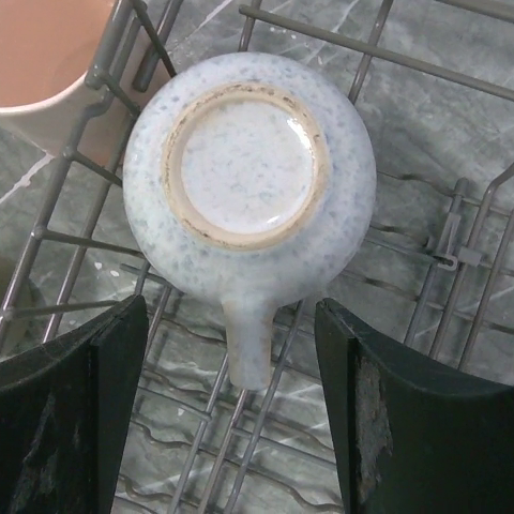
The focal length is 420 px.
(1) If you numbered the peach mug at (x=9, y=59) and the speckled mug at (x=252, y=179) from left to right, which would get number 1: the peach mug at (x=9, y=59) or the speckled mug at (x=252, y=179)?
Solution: the peach mug
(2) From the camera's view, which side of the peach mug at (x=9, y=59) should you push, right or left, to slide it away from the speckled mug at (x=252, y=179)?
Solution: right
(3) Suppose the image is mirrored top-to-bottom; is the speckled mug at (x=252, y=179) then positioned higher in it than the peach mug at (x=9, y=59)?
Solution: yes
